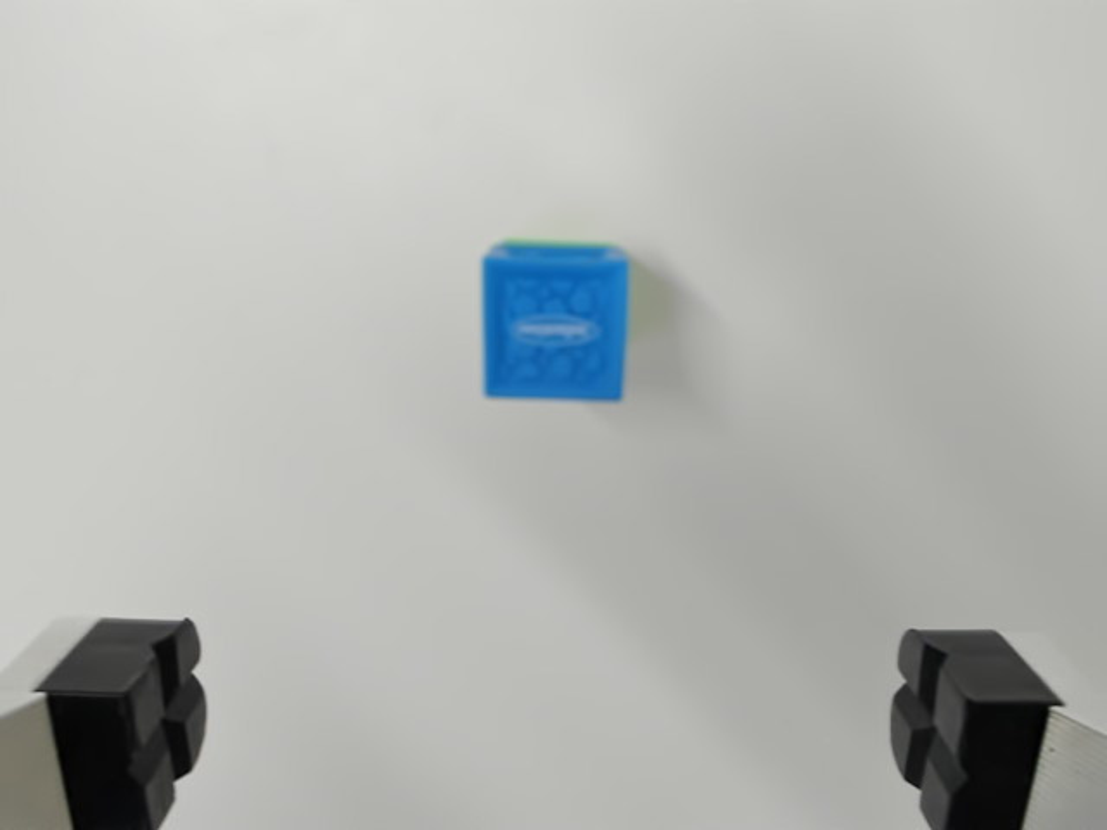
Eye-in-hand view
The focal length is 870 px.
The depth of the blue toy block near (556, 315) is 32.6 cm.
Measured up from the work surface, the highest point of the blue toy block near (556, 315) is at 10.1 cm.
